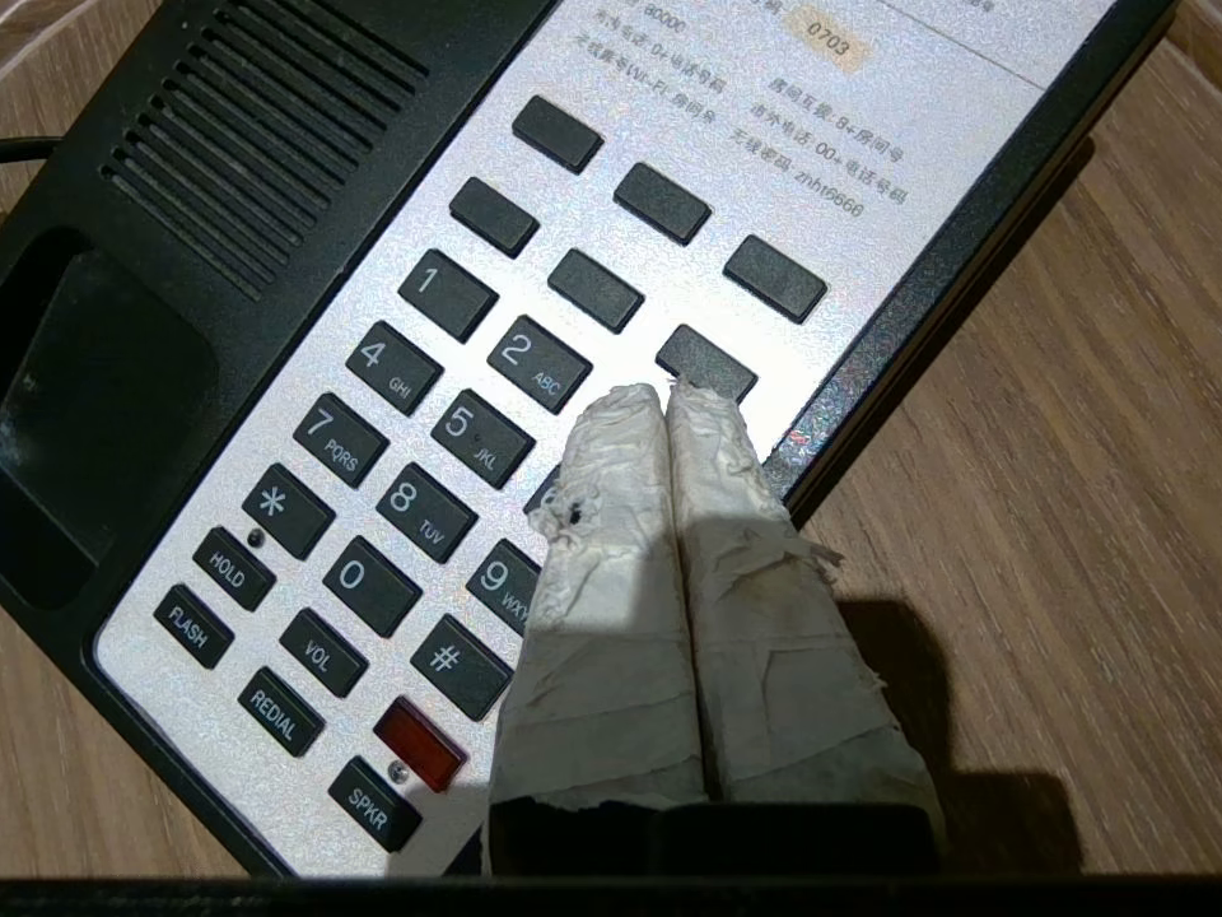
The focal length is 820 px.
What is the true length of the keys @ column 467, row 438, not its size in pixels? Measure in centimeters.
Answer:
Roughly 1.5 centimetres.
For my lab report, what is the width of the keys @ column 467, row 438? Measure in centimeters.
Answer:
Roughly 1.0 centimetres.
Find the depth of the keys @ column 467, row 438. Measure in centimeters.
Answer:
Roughly 13.6 centimetres.
